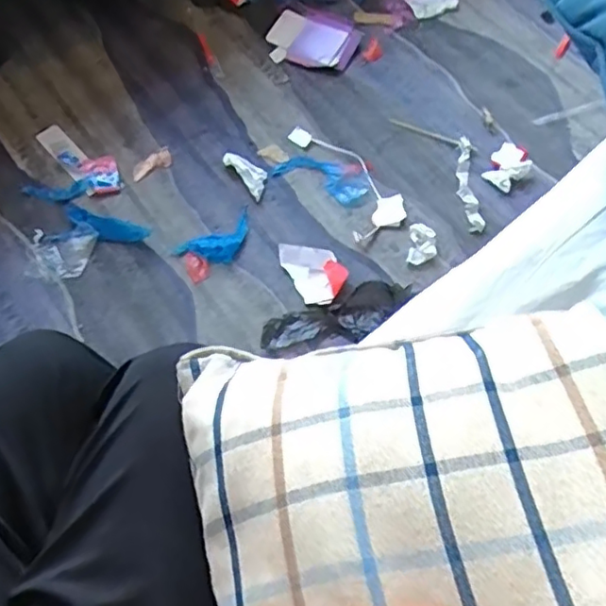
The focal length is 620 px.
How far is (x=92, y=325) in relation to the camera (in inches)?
38.59

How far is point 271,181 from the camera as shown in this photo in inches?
43.55

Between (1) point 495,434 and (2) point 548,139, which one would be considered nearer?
(1) point 495,434

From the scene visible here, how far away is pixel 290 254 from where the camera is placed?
1.05 metres

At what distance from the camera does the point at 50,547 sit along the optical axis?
40.3 centimetres

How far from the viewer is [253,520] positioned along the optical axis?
340 mm

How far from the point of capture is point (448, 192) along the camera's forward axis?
1100 millimetres

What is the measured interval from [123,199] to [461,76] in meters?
0.67

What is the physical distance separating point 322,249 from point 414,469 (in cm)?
75.6

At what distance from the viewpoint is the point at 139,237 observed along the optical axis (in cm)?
104.1

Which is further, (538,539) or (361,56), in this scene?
(361,56)

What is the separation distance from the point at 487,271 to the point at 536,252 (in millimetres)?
44

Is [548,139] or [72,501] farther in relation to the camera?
[548,139]

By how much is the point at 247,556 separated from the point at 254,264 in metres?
0.74

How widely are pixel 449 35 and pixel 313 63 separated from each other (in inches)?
11.02

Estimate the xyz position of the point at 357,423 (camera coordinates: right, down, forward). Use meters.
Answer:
(0.030, 0.066, 0.340)

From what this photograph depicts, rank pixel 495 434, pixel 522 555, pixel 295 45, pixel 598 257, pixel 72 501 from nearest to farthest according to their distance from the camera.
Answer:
pixel 522 555
pixel 495 434
pixel 72 501
pixel 598 257
pixel 295 45

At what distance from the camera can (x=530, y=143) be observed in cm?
113.1

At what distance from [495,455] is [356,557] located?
8.5 cm

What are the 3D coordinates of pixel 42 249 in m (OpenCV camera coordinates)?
(-0.431, -0.088, 1.022)

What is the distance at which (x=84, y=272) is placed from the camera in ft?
3.35

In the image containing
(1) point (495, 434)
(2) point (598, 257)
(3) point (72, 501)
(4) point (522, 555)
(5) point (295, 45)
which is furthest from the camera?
(5) point (295, 45)

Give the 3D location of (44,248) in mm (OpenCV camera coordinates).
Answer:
(-428, -90, 1023)
